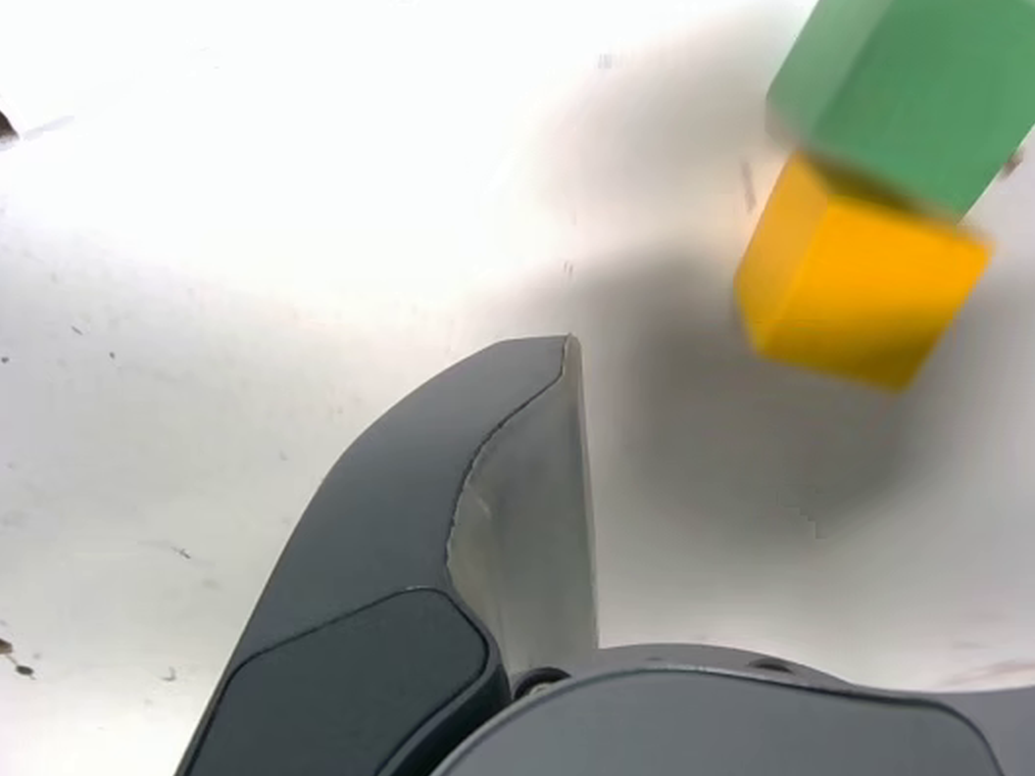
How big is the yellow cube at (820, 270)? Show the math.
True size ≈ 5.1 cm
Endpoints: (754, 239), (943, 329)
Size in the image = √((943 − 754)² + (329 − 239)²) = 209 px
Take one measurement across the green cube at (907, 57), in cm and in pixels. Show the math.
True size ≈ 5.2 cm
Endpoints: (818, 6), (1029, 127)
Size in the image = √((1029 − 818)² + (127 − 6)²) = 243 px
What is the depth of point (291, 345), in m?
0.23
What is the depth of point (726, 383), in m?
0.23
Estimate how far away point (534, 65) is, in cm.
18.3
